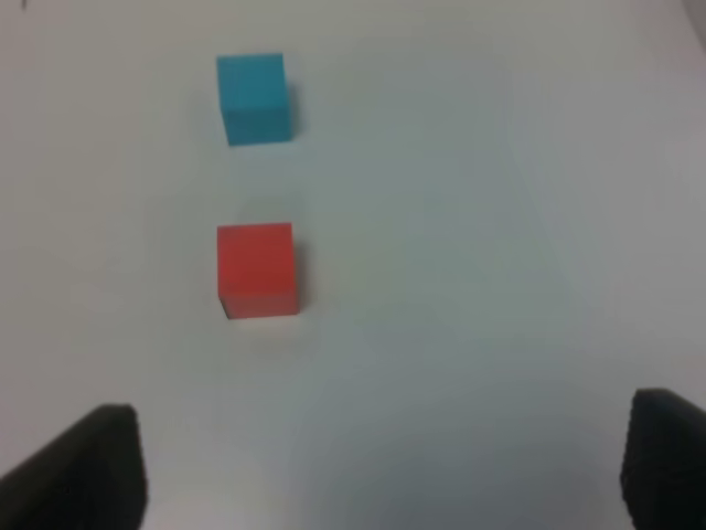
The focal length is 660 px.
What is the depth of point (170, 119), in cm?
42.2
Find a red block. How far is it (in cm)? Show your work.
Position in the image: (257, 269)
Edge pixels: (255, 224), (259, 317)
Size in the image = √((259 − 255)² + (317 − 224)²) = 93 px
True size ≈ 5.1 cm
Distance from the camera = focal length × true size / size in the image = 660 × 5.1 / 93 = 36.2 cm
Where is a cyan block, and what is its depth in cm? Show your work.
Position in the image: (255, 97)
Edge pixels: (251, 54), (258, 142)
Size in the image = √((258 − 251)² + (142 − 54)²) = 88 px
True size ≈ 5.1 cm
Distance from the camera = focal length × true size / size in the image = 660 × 5.1 / 88 = 38.2 cm
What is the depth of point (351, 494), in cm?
32.9
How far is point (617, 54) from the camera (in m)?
0.457
